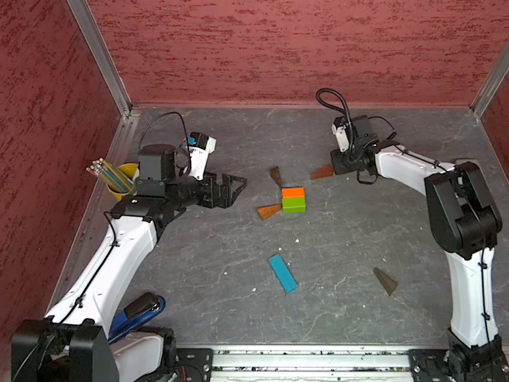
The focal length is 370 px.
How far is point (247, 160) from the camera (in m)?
1.10
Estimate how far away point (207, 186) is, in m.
0.72
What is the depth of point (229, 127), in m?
1.18
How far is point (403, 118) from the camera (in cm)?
121.1
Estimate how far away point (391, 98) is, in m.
1.24
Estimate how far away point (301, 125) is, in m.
1.20
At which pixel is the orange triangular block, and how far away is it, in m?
(265, 212), 0.960 m
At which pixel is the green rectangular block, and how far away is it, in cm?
(289, 205), 96.8 cm
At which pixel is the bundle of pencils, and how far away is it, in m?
(114, 176), 0.891 m
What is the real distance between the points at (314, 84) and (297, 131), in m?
0.16
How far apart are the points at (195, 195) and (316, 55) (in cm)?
58.6
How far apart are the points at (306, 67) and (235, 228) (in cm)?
52.1
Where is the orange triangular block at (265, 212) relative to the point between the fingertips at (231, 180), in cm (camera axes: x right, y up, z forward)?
6.9, -9.8, 13.5
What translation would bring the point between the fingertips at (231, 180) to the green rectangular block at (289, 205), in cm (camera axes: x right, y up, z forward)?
13.1, -7.9, 14.3
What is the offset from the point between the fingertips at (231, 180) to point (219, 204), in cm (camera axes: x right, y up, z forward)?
-1.0, -3.9, -8.7
